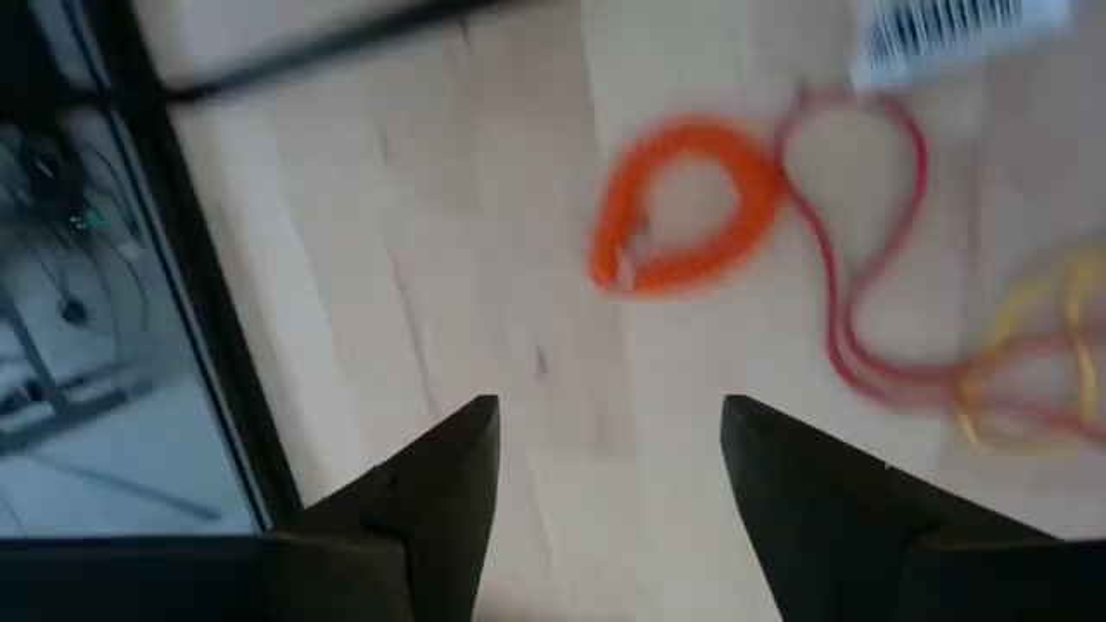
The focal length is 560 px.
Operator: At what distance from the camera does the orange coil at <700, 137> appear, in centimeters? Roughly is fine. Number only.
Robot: 15
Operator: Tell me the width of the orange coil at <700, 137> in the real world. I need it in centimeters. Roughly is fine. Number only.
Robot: 5
